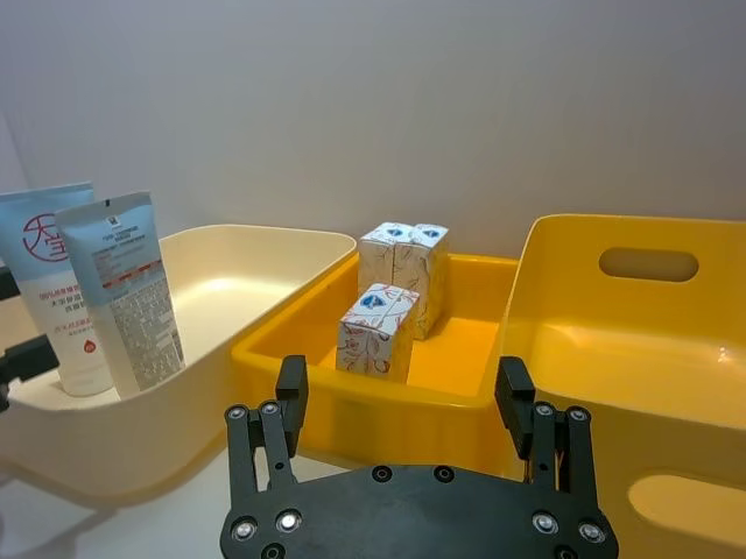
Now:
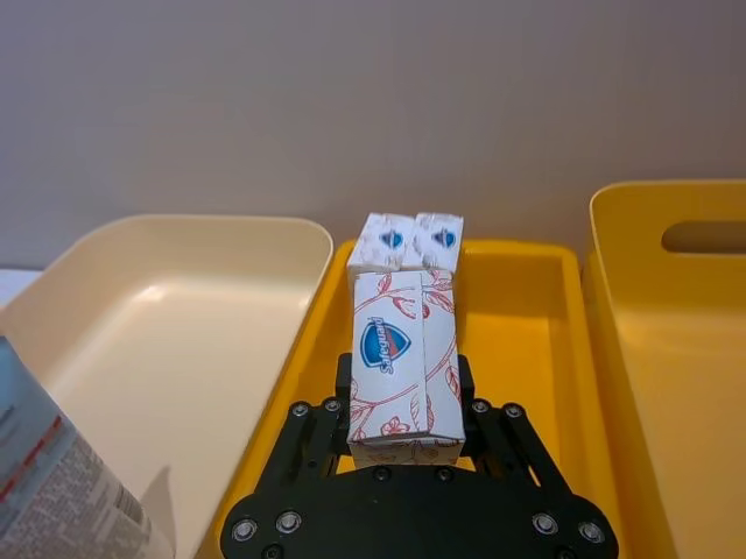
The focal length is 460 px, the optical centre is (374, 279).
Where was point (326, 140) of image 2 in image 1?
[364, 174]
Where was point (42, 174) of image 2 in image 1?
[170, 189]
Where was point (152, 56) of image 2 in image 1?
[264, 112]
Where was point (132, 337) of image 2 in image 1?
[197, 305]
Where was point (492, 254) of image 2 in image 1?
[470, 262]
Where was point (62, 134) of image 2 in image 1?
[193, 161]
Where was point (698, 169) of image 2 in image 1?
[619, 207]
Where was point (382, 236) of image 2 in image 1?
[388, 230]
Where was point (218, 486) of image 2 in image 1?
hidden
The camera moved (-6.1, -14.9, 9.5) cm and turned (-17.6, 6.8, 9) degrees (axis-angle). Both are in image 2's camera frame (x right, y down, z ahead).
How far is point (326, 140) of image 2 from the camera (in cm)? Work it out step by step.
In image 1: (364, 174)
Lens distortion: small
Without the rotation = (364, 174) rotated by (17.6, -6.8, -9) degrees = (273, 15)
Disparity in y = 15 - 140 = -125 px
Pixels from centre = 15 - 279 = -264 px
Depth = (focal length · move down - pixels from centre · move ahead) / disparity = (460 · (-14.9) - (-264) · 9.5) / (-125) = (-6854 - (-2508)) / (-125) = -4346 / (-125) = 34.8 cm
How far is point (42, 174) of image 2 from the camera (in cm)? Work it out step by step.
In image 1: (170, 189)
Lens distortion: small
Without the rotation = (170, 189) rotated by (17.6, -6.8, -9) degrees = (47, 62)
Disparity in y = 62 - 174 = -112 px
Pixels from centre = 62 - 279 = -217 px
Depth = (focal length · move down - pixels from centre · move ahead) / disparity = (460 · (-14.9) - (-217) · 9.5) / (-112) = (-6854 - (-2061.5)) / (-112) = -4792.5 / (-112) = 42.8 cm
